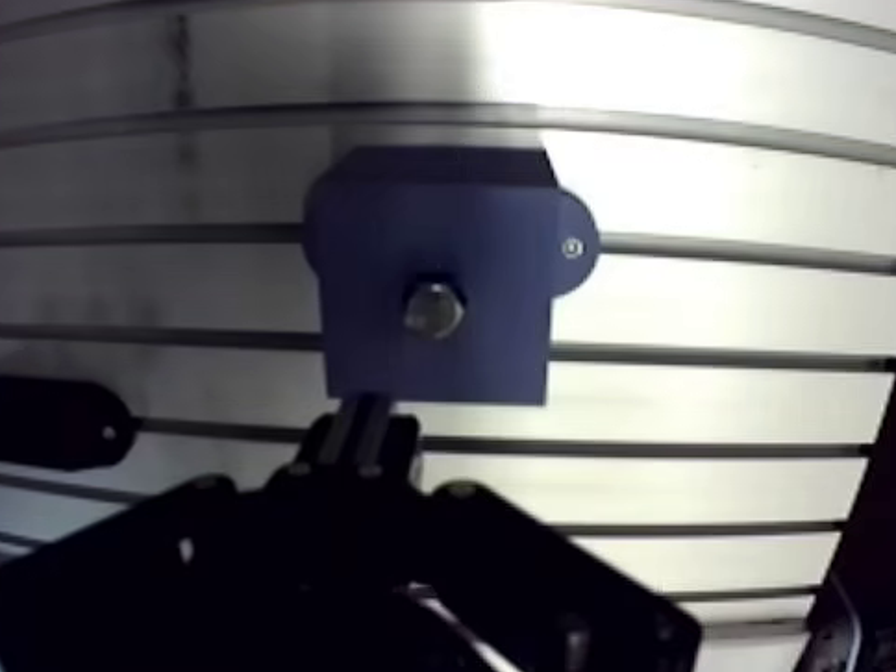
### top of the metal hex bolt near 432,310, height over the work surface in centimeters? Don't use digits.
Eight centimetres.

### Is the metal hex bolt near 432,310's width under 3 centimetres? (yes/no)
Yes.

